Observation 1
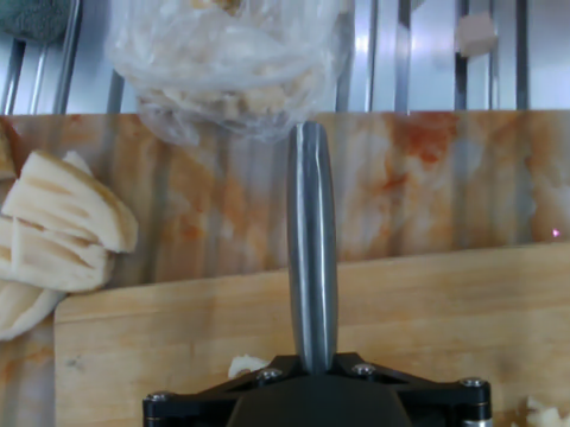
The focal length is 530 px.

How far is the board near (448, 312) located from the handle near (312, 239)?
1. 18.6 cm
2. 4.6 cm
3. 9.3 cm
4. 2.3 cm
1
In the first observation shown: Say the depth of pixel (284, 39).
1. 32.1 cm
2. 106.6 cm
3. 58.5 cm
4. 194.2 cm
1
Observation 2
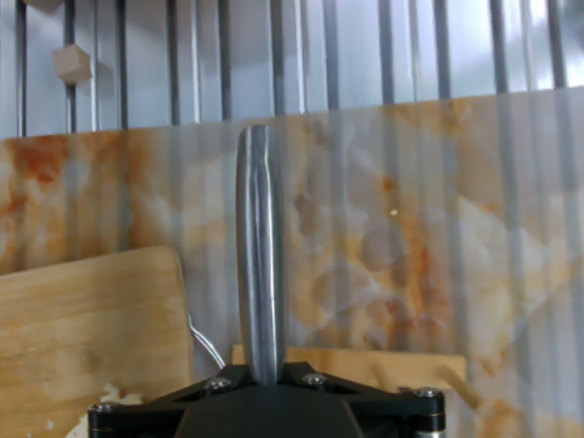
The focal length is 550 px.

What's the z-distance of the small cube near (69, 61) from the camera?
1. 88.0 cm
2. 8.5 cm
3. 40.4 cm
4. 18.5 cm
3
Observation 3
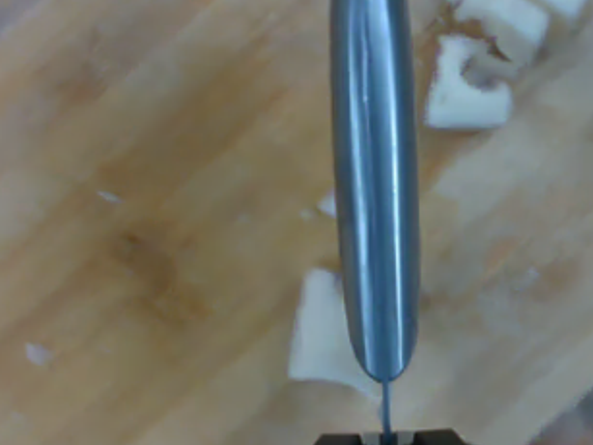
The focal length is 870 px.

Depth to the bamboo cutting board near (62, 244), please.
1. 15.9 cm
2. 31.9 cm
2
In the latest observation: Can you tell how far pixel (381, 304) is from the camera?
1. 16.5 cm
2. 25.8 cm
1
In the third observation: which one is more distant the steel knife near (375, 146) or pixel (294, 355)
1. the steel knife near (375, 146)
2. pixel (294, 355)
2
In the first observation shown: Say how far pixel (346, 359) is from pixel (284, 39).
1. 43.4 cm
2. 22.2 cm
2
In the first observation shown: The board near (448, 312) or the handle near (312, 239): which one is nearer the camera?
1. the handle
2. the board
1
